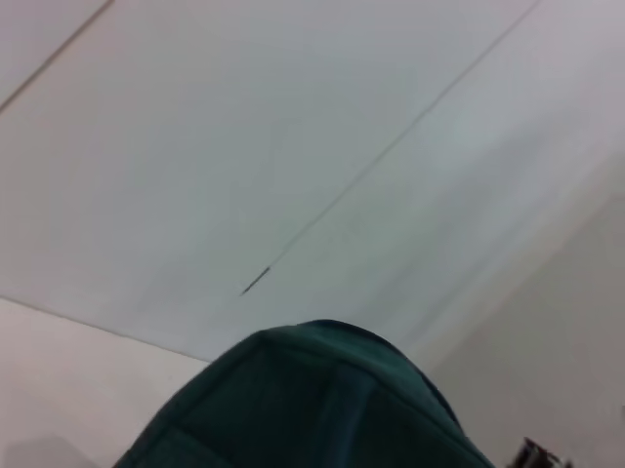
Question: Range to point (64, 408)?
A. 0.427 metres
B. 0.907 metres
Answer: A. 0.427 metres

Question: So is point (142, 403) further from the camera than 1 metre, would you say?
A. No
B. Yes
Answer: A. No

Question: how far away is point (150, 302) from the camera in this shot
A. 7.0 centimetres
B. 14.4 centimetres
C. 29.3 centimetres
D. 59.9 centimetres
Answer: D. 59.9 centimetres

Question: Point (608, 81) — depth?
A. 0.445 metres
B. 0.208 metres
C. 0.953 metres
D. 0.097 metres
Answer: C. 0.953 metres

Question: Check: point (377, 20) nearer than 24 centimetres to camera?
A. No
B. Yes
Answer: A. No

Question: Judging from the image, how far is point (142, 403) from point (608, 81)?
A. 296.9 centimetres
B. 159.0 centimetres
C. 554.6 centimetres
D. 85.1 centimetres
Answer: D. 85.1 centimetres

